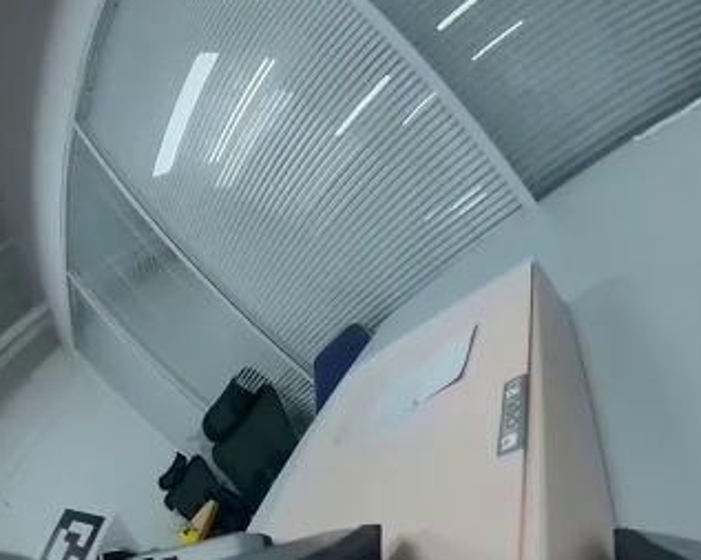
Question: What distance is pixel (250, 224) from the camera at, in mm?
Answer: 1214 mm

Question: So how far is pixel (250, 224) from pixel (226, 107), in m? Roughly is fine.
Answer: 0.37 m

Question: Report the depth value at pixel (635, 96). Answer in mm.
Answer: 536 mm

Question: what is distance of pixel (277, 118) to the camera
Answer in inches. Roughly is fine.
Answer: 40 in

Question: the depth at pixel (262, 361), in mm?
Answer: 1558 mm

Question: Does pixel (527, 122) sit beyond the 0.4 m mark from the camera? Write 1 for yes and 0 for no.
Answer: 1

